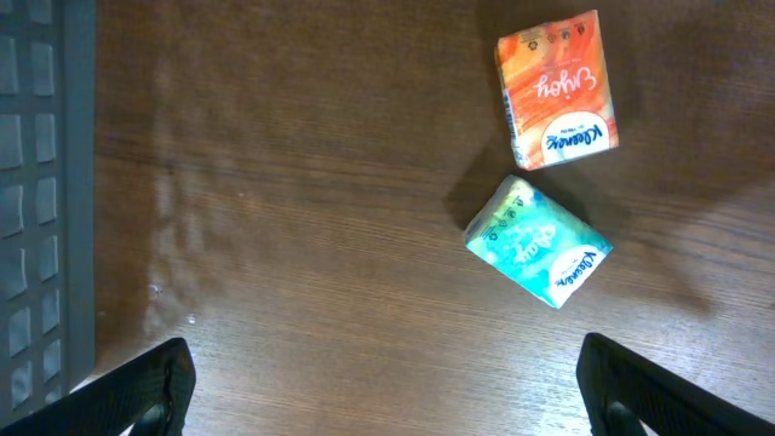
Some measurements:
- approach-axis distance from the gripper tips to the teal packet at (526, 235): 13.6 cm
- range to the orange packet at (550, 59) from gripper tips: 18.7 cm
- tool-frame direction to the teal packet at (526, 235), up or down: down
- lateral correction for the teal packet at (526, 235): right 8.2 cm
